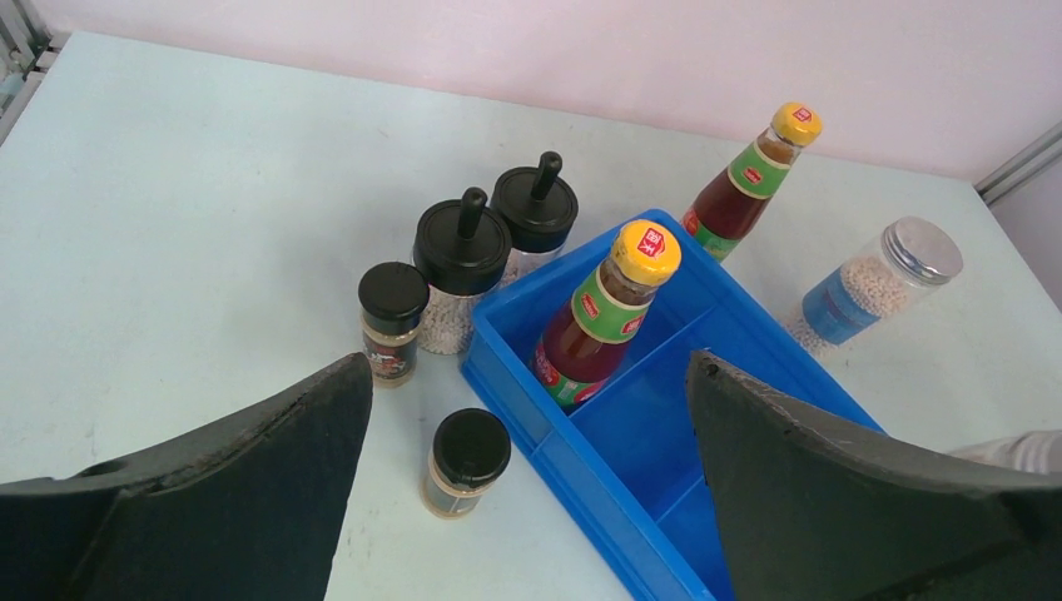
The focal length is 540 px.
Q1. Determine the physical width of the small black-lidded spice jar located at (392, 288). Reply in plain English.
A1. Close to 35 mm.

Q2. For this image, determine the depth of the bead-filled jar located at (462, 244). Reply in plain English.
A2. The bead-filled jar located at (462, 244) sits about 339 mm away.

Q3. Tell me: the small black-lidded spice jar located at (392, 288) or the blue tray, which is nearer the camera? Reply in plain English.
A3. The small black-lidded spice jar is the nearer one.

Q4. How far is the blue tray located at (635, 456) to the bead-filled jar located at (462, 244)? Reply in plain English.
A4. ~207 mm

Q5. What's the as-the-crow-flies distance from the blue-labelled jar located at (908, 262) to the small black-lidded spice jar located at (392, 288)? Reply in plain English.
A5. 370 mm or so.

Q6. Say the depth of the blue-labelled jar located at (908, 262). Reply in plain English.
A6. I'd estimate 395 mm.

